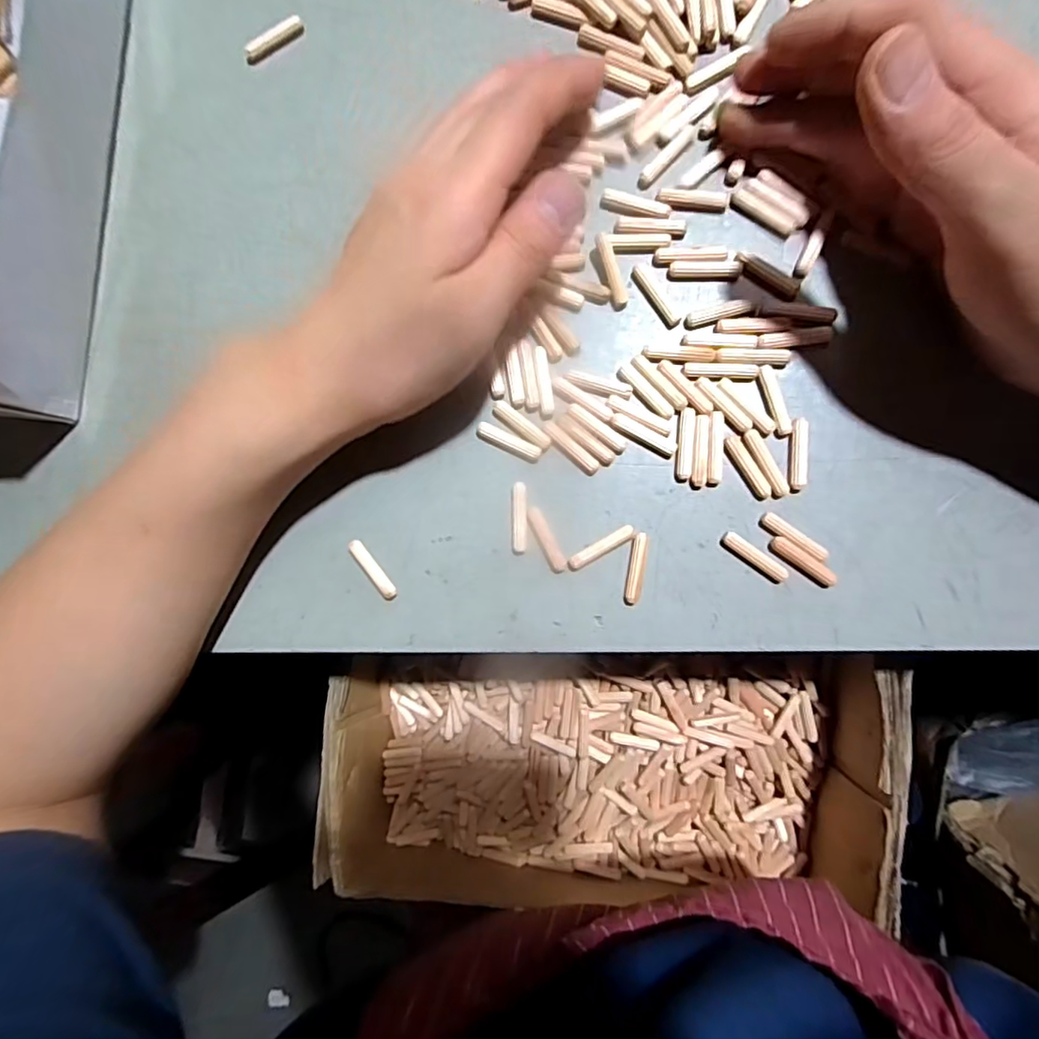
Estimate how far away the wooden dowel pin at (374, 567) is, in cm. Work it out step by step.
Endpoints: (351, 541), (394, 599)
Physical size ≈ 3.1 cm
Apparent size = √((394 - 351)² + (599 - 541)²) = 72 px
Focal length ≈ 580 px
Distance = focal length · physical size / apparent size = 580 · 3.1 / 72 = 25.0 cm
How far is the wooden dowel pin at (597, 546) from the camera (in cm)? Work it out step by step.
Endpoints: (568, 567), (634, 528)
Physical size ≈ 3.2 cm
Apparent size = √((634 - 568)² + (567 - 528)²) = 77 px
Distance = focal length · physical size / apparent size = 580 · 3.2 / 77 = 24.1 cm
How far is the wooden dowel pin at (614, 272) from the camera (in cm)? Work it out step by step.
Endpoints: (600, 233), (622, 309)
Physical size ≈ 3.3 cm
Apparent size = √((622 - 600)² + (309 - 233)²) = 79 px
Distance = focal length · physical size / apparent size = 580 · 3.3 / 79 = 24.2 cm
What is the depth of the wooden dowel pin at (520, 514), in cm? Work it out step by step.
Endpoints: (520, 482), (519, 554)
Physical size ≈ 3.1 cm
Apparent size = √((520 - 519)² + (554 - 482)²) = 72 px
Distance = focal length · physical size / apparent size = 580 · 3.1 / 72 = 25.0 cm
